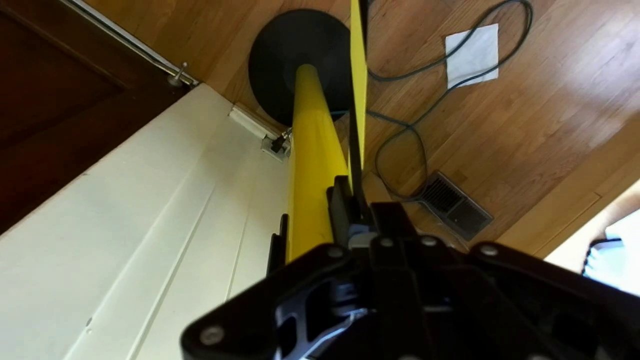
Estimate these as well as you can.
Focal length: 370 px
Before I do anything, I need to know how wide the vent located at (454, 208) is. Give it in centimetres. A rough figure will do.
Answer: 13 centimetres
